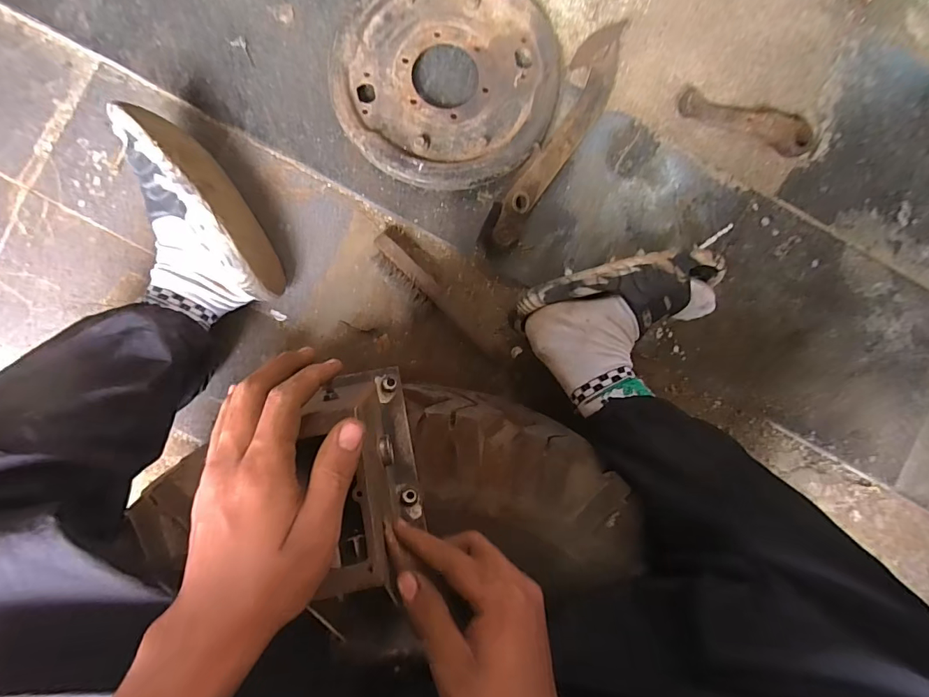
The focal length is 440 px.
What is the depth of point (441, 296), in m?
0.60
